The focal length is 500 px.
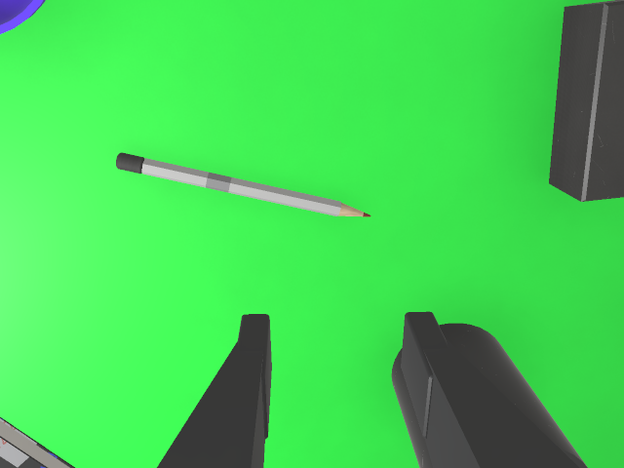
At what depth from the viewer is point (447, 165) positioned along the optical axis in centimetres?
26.1

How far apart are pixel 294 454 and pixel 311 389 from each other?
0.05 meters

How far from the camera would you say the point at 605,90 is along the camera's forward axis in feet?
0.72

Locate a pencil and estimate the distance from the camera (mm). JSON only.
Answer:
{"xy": [235, 185], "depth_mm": 249}

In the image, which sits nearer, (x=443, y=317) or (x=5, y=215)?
(x=5, y=215)

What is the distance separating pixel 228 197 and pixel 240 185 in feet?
0.04

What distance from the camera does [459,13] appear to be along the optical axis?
9.20 inches

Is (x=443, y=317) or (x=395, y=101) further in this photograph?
(x=443, y=317)

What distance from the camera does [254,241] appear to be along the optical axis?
27.0 cm

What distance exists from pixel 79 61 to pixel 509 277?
25.0 cm

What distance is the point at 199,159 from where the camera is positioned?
25.1 cm

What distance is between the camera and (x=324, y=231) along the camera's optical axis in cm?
27.0

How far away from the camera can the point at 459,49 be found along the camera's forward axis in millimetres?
240

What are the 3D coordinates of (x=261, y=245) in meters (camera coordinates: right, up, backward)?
(-0.027, -0.006, -0.271)

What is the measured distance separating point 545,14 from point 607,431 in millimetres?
260

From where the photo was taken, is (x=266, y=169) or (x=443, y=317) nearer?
(x=266, y=169)

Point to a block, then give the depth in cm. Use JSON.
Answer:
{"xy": [619, 97], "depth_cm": 22.1}

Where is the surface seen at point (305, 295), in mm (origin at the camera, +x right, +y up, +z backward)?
(-4, -35, -284)

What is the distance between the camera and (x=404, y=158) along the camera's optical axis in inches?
10.15
